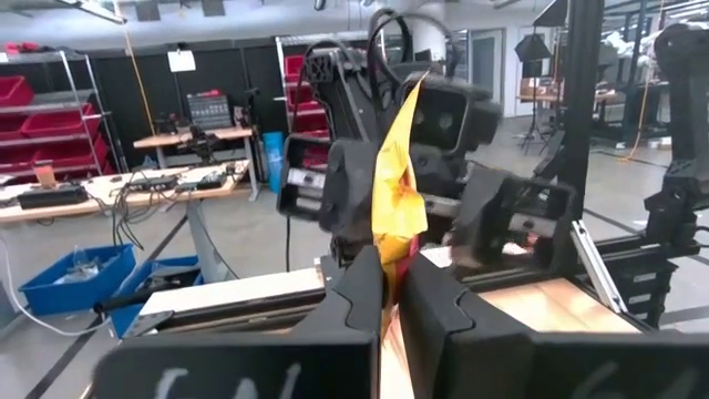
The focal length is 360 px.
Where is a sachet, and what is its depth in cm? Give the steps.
Location: (396, 200)
Edge pixels: (371, 208), (424, 208)
Size in pixels = 424 - 371 = 53 px
Real size ≈ 1.4 cm
Depth = focal length × real size / size in pixels = 360 × 1.4 / 53 = 9.5 cm
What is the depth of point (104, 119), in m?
3.689
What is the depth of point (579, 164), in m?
0.571
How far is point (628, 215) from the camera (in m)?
2.813
